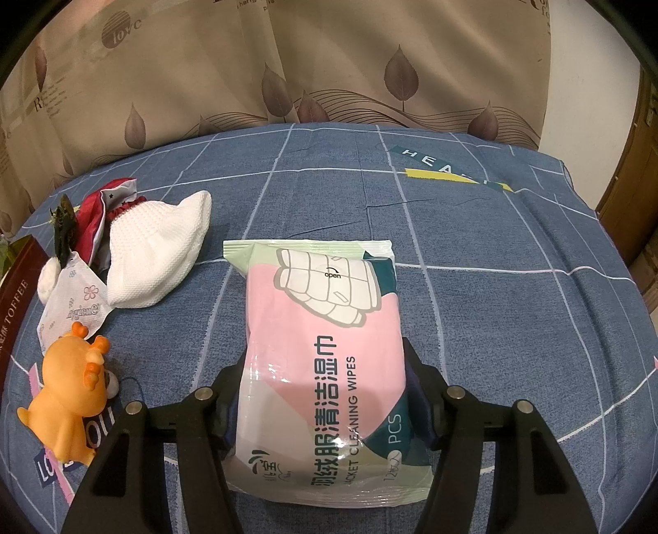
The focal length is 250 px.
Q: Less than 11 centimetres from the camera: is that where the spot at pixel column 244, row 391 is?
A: Yes
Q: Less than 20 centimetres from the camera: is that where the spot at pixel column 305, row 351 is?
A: Yes
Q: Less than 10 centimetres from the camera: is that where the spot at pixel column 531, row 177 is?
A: No
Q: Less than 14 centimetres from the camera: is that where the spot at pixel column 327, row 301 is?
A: Yes
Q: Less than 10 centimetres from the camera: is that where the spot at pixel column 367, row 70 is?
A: No
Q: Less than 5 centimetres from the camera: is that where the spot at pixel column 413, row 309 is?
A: No
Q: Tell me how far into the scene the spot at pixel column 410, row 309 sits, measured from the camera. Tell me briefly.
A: 13.3 centimetres.
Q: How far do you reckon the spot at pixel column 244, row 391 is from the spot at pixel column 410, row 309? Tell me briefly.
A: Estimated: 9.5 centimetres.
